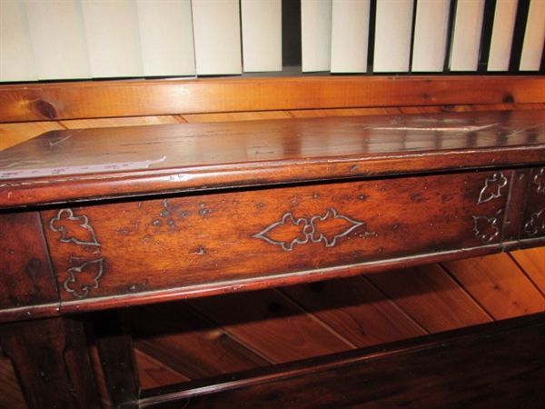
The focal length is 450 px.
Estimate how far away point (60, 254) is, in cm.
48.2
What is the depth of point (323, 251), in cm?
55.1
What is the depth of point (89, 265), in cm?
49.2
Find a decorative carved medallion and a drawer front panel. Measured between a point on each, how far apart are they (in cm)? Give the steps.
Decorative carved medallion: pixel (310, 230), depth ≈ 53.8 cm
Drawer front panel: pixel (267, 233), depth ≈ 52.6 cm
Offset in the image plane ≈ 5.1 cm
Depth offset = 53.8 - 52.6 = 1.2 cm
Straight-line distance = √(offset in the image plane² + depth offset²) = √(5.1² + 1.2²) = 5.2 cm
